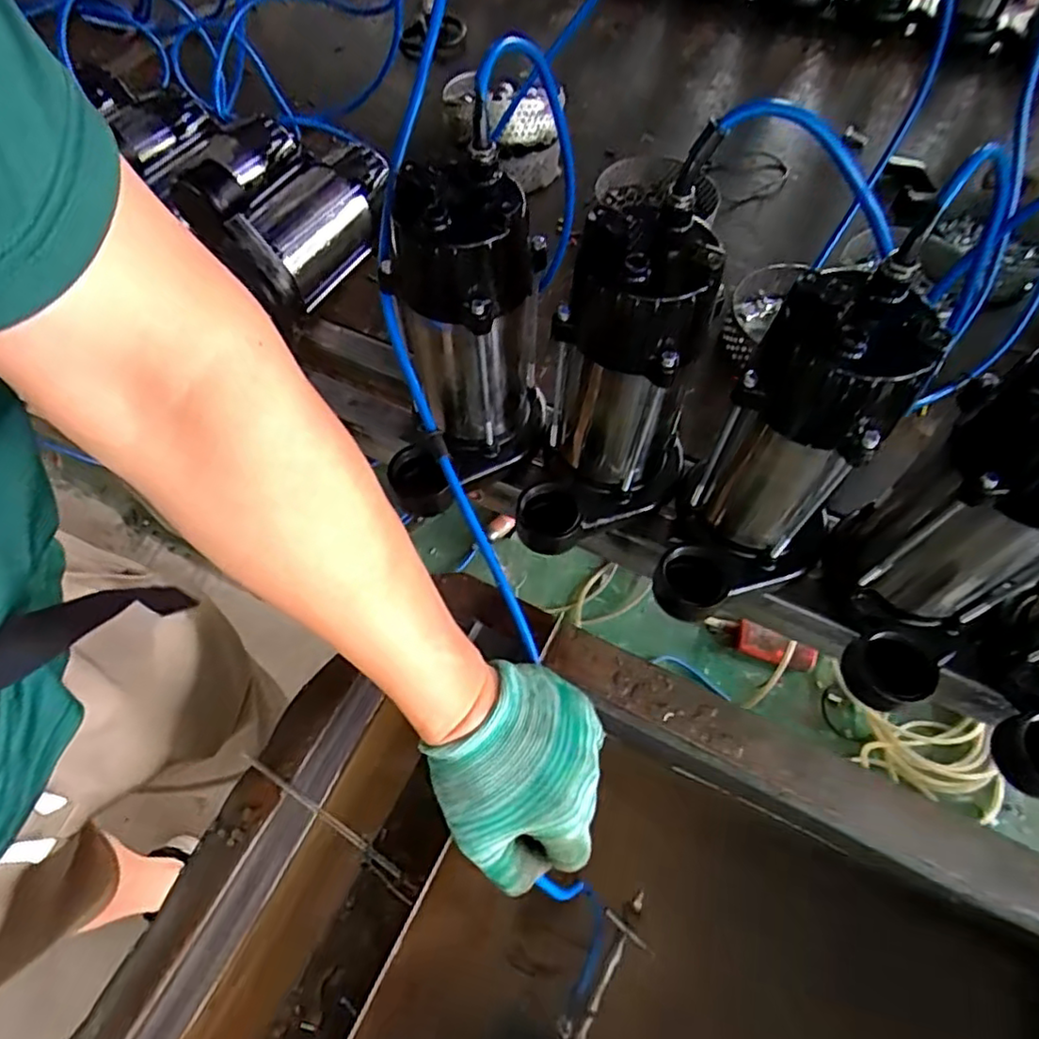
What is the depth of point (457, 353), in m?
0.436
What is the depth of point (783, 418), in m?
0.390
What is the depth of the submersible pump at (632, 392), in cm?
47.2
